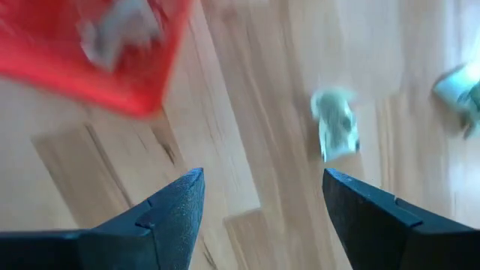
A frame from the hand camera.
Prompt: To move the stray sachet located at (x=332, y=112) farther from the frame's centre, would a left or right pan of the camera help?
Response: left

Prompt: In a vertically flipped version of this photo, is the stray sachet located at (x=332, y=112) on the left or right?
Response: right

Prompt: If one sentence says the basket located at (x=43, y=59) is not left of centre and another says the basket located at (x=43, y=59) is not right of centre, which sentence is wrong, the first or the second?
Response: the first

